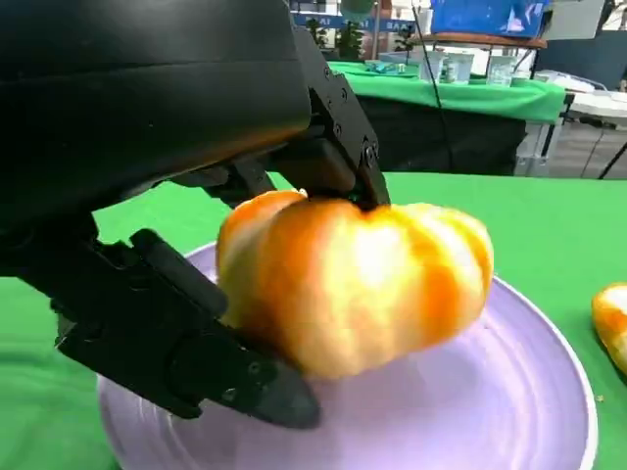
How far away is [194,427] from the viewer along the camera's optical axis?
14.5 cm

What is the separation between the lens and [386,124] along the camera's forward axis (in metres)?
0.805

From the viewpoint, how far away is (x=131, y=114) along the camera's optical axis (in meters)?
0.058

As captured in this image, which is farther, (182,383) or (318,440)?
(318,440)

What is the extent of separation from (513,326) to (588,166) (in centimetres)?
310.1

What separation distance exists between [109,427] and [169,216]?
0.234m

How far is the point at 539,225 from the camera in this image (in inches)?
13.77

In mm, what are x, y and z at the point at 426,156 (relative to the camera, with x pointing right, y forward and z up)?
(232, 831, 174)

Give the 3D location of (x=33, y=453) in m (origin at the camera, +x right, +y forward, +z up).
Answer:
(-0.102, 0.137, -0.078)

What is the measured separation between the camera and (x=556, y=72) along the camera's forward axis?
1.296 metres

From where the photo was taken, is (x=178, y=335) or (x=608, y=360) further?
(x=608, y=360)

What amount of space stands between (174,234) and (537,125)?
79.7 cm

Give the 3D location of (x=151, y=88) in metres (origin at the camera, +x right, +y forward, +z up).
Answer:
(-0.026, 0.060, 0.023)

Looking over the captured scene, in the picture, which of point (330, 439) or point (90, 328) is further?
point (330, 439)

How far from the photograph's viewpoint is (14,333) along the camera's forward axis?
0.190 metres

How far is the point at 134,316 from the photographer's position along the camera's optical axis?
0.266ft

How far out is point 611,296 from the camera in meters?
0.198

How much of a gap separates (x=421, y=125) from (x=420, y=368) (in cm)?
71.1

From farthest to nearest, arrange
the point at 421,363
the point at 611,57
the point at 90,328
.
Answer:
the point at 611,57 > the point at 421,363 > the point at 90,328

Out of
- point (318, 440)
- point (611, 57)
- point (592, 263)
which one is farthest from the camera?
point (611, 57)

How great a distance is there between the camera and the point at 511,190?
0.443m

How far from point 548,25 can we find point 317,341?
132.8 centimetres

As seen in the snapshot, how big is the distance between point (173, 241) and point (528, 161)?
80.8 centimetres
